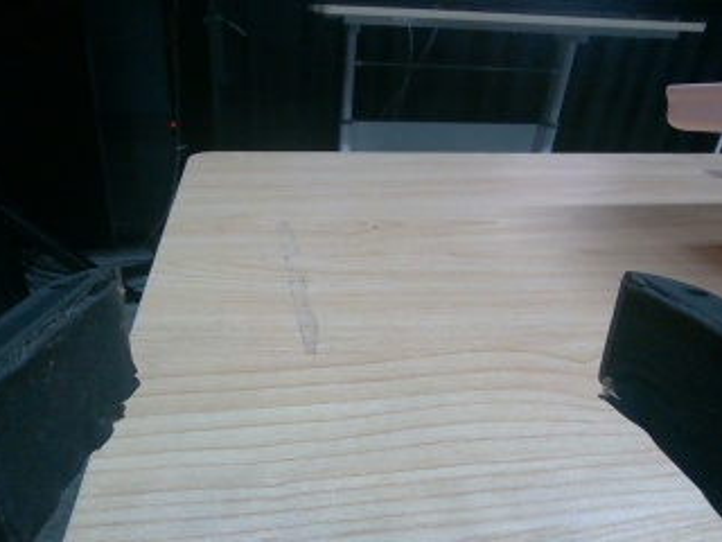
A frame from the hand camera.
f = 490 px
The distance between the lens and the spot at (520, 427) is 0.227 m.
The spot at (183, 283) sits 0.309 m from the camera.
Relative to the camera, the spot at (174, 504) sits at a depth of 0.177 m.
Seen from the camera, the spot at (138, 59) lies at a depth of 1.121 m.
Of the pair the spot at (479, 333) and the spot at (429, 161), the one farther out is the spot at (429, 161).
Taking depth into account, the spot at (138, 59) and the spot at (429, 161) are 0.905 m apart.
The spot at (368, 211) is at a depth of 0.434 m.
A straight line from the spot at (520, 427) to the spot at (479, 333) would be 0.070 m long.
